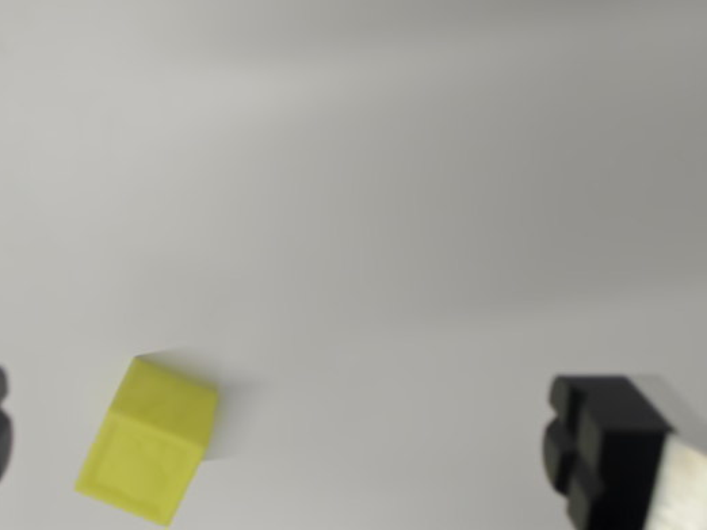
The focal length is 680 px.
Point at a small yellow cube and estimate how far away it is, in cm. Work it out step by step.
Pixel: (148, 449)
Opposite edges: (104, 421), (201, 461)
Size in the image = sqrt((201 - 104)^2 + (461 - 421)^2) = 105 px
True size: about 5.4 cm
Distance = focal length * true size / size in the image = 680 * 5.4 / 105 = 35.0 cm
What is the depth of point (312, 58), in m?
0.35
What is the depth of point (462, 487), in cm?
42.1
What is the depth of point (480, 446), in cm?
41.3
